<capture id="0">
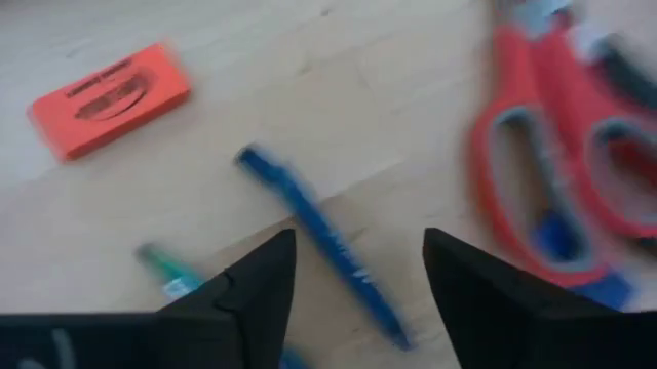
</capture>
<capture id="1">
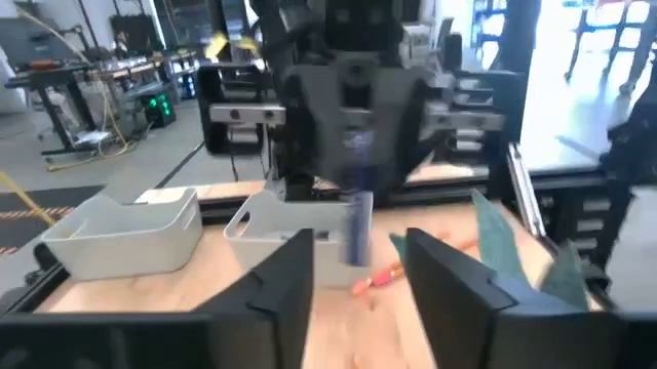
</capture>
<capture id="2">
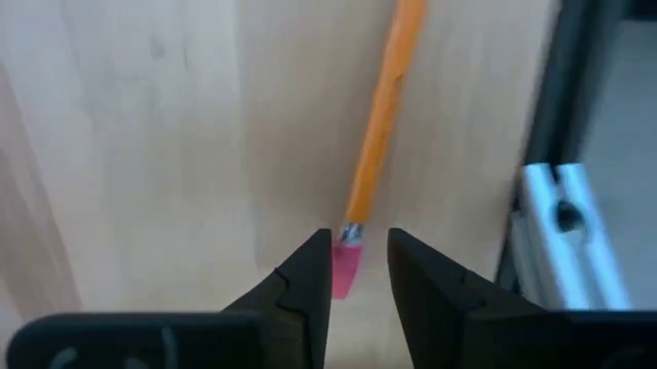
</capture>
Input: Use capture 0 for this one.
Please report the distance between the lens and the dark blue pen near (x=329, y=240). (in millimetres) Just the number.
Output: 109
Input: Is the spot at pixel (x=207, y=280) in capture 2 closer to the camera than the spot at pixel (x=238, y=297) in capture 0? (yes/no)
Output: No
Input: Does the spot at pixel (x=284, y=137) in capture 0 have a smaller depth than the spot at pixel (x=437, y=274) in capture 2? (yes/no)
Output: No
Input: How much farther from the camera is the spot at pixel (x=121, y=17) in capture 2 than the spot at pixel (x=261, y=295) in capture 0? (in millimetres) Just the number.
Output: 23
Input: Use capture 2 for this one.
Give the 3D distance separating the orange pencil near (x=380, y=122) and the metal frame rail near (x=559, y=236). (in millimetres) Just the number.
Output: 65
